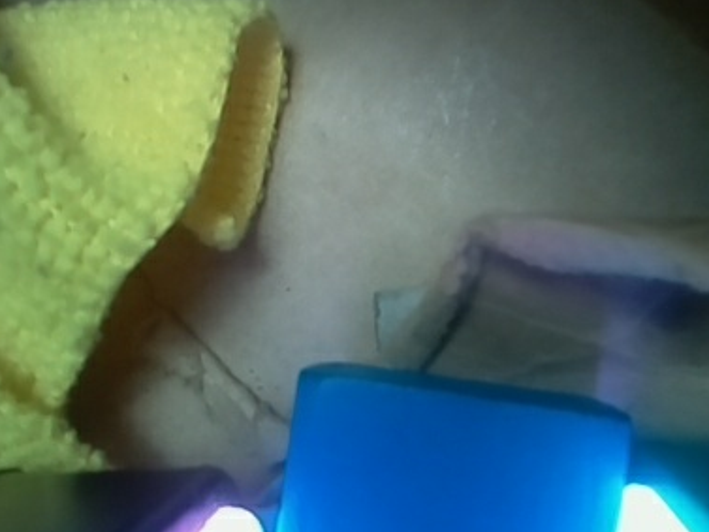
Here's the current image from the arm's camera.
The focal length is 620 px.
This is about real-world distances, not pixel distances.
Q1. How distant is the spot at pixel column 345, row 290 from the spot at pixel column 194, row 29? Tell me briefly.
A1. Approximately 0.032 meters.

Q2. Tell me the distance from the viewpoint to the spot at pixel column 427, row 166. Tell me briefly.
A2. 0.072 meters or so.

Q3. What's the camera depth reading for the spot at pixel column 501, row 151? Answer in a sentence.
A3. I'd estimate 0.071 meters.

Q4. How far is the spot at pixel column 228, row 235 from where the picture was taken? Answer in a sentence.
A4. It's about 0.066 meters away.

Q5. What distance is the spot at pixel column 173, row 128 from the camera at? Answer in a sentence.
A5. It's 0.060 meters away.

